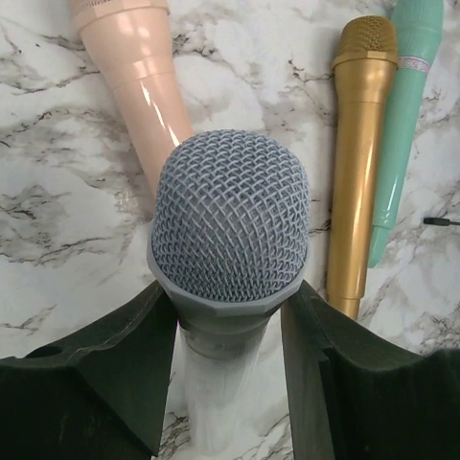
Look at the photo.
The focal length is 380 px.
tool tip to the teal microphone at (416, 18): 28 centimetres
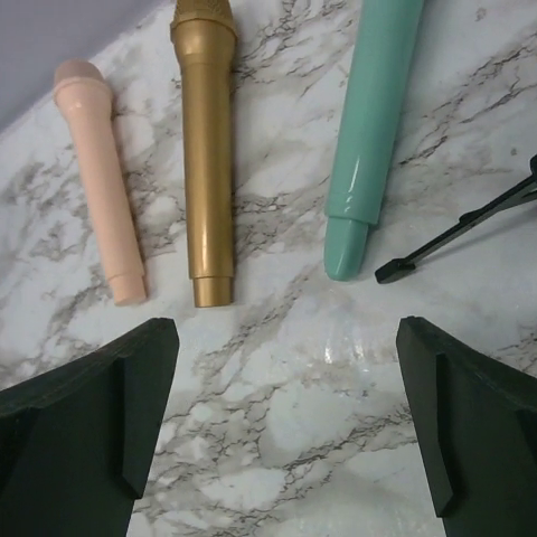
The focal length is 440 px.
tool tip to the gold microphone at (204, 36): 26 centimetres
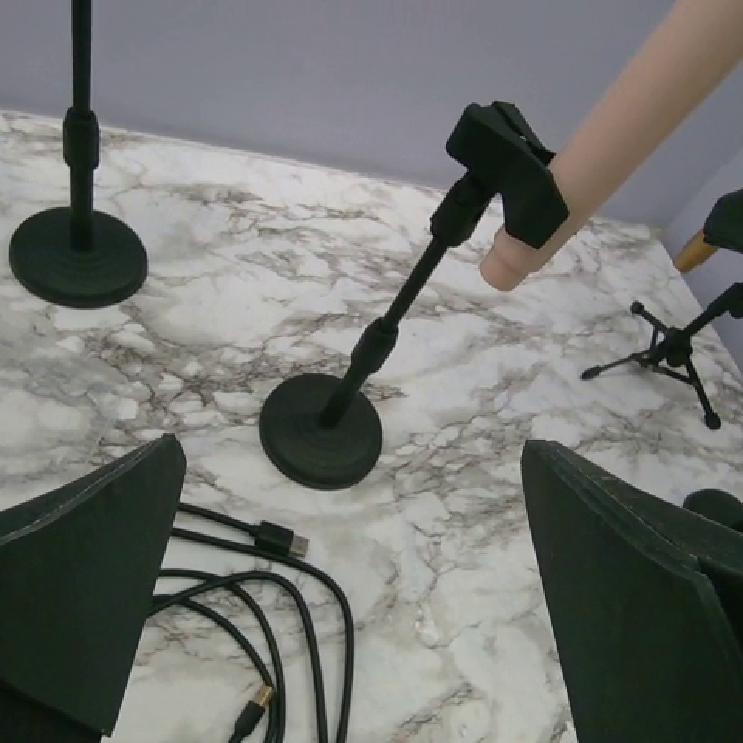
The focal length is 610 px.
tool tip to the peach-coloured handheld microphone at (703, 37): 21 centimetres
